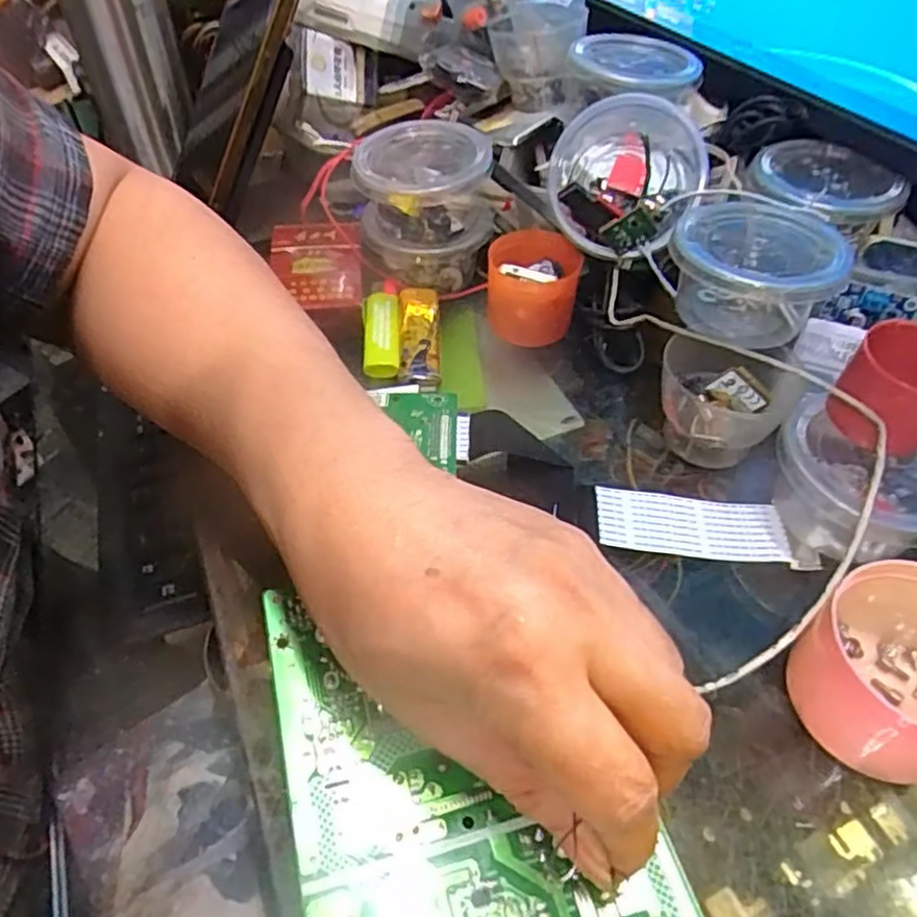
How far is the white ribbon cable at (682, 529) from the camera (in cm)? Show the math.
Edge pixels: (597, 518), (788, 539)
Actual span ≈ 8.9 cm
Span in the image = √((788 - 597)² + (539 - 518)²) = 192 px
Focal length ≈ 690 px
Depth = focal length · actual span / span in the image = 690 · 8.9 / 192 = 32.0 cm
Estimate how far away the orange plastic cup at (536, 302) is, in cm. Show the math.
Edge pixels: (535, 228), (535, 348)
Actual span ≈ 6.9 cm
Span in the image = 348 - 228 = 120 px
Depth = focal length · actual span / span in the image = 690 · 6.9 / 120 = 39.7 cm
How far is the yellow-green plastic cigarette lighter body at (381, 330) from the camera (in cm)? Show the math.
Edge pixels: (381, 291), (380, 381)
Actual span ≈ 5.1 cm
Span in the image = √((381 - 380)² + (381 - 291)²) = 90 px
Depth = focal length · actual span / span in the image = 690 · 5.1 / 90 = 39.1 cm
